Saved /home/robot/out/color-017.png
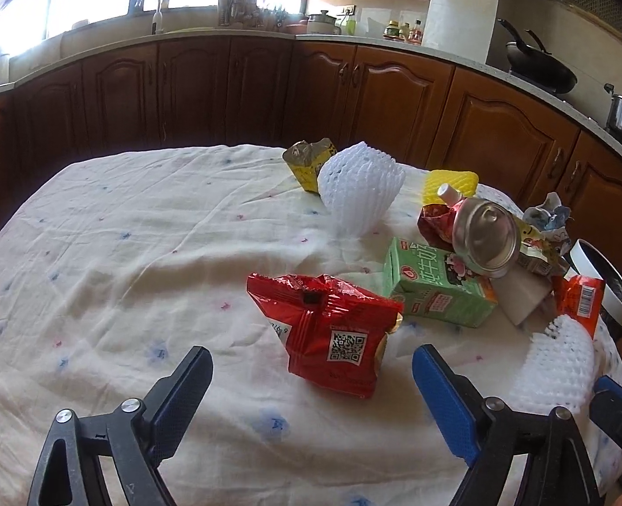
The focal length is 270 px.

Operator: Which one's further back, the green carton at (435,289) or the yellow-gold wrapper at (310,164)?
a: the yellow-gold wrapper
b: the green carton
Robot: a
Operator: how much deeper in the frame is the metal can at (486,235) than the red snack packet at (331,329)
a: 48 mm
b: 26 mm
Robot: a
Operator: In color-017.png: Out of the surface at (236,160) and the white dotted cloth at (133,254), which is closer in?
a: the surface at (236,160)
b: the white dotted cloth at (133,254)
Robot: b
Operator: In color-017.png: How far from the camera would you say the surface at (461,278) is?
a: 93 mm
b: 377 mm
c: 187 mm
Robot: c
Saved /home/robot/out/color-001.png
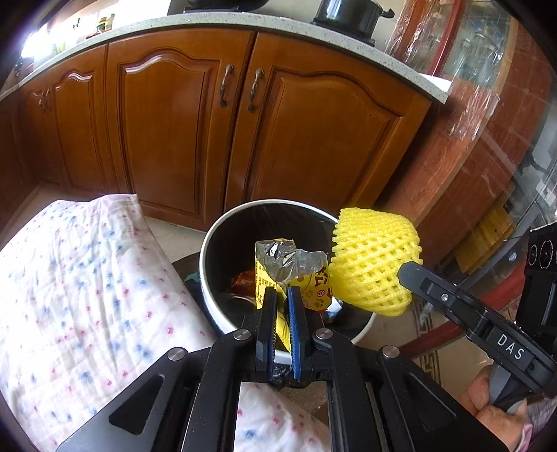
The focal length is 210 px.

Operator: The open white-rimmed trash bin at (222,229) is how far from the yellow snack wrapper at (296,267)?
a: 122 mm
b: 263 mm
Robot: a
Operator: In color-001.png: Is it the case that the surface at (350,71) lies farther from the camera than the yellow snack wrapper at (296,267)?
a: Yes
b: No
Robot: a
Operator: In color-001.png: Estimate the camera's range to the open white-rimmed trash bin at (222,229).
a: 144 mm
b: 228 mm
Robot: b
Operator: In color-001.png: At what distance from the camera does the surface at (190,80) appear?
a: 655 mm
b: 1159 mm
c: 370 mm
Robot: c
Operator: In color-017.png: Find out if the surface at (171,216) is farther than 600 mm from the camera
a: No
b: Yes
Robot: a
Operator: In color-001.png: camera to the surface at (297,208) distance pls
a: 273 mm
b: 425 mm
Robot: a
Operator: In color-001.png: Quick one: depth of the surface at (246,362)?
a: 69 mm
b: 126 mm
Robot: a
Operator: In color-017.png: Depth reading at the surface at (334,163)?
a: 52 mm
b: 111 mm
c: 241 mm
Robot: c
